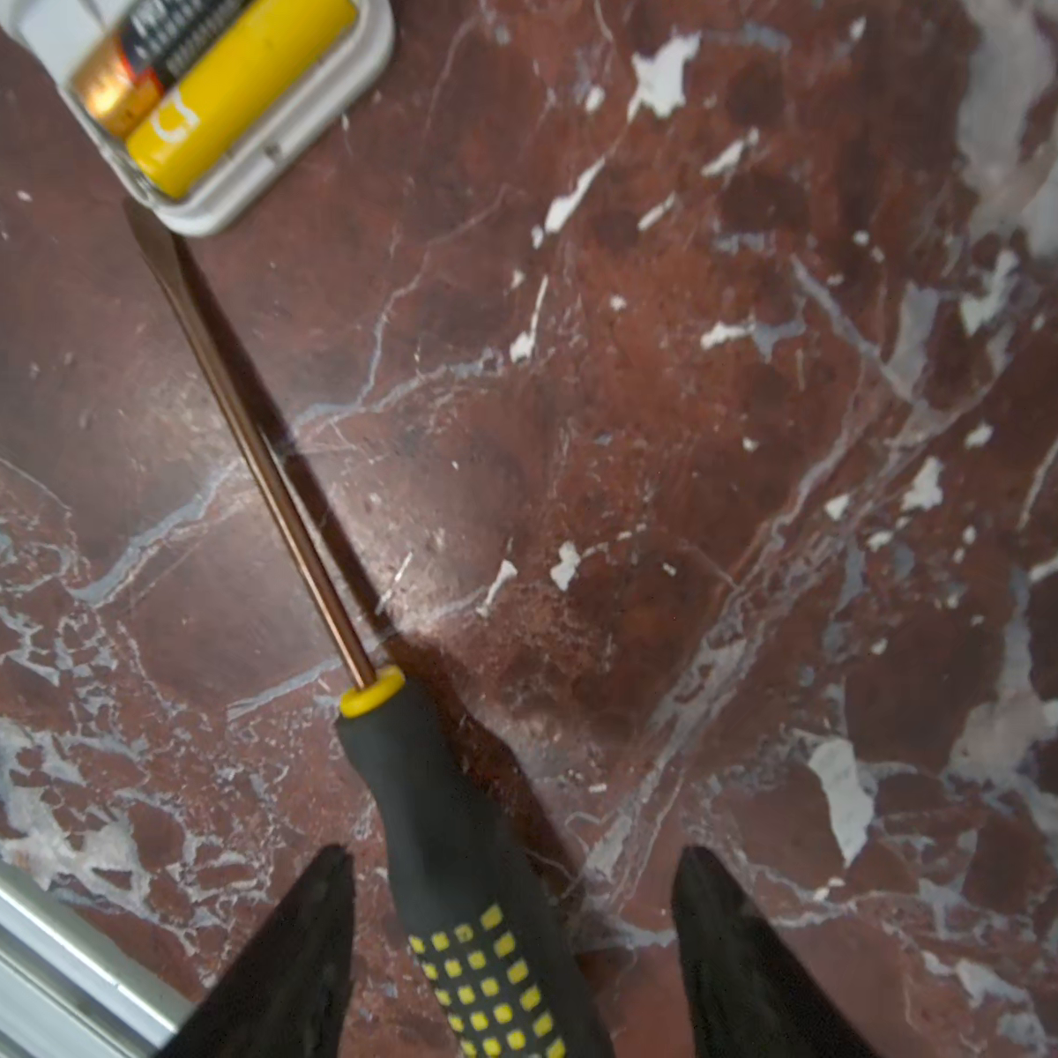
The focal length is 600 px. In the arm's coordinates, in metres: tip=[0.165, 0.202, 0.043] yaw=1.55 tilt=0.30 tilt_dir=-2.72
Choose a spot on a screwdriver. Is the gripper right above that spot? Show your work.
Screwdriver: at (472, 901)
Where the gripper would land: (521, 746)
Gap right in the picture ≈ -0.007 m
Gap up in the picture ≈ -0.018 m
Picture right, in the arm's axes = (cos(yaw), sin(yaw)) = (cos(1.55), sin(1.55)) = (0.021, 1.000)
Picture up, in the arm's axes = (-sin(yaw), cos(yaw)) = (-1.000, 0.021)
Move = gap right * picture right + gap up * picture up = -0.007 * (0.021, 1.000) + (-0.018) * (-1.000, 0.021) = (0.018, -0.007) m
Target = tip + move = (0.165, 0.202) + (0.018, -0.007) = (0.183, 0.195) m
Distance to move = sqrt(0.018^2 + (-0.007)^2) = 0.019 m
Lined up (within 0.02 m)? 0.019 < 0.02, so yes
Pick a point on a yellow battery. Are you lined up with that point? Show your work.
Yellow battery: at (272, 46)
Where the gripper would land: (521, 746)
Gap right in the picture ≈ -0.039 m
Gap up in the picture ≈ 0.121 m
Picture right, in the arm's axes = (cos(yaw), sin(yaw)) = (cos(1.55), sin(1.55)) = (0.021, 1.000)
Picture up, in the arm's axes = (-sin(yaw), cos(yaw)) = (-1.000, 0.021)
Move = gap right * picture right + gap up * picture up = -0.039 * (0.021, 1.000) + 0.121 * (-1.000, 0.021) = (-0.122, -0.036) m
Target = tip + move = (0.165, 0.202) + (-0.122, -0.036) = (0.043, 0.166) m
Distance to move = sqrt((-0.122)^2 + (-0.036)^2) = 0.127 m
Lined up (within 0.02 m)? 0.127 >= 0.02, so no
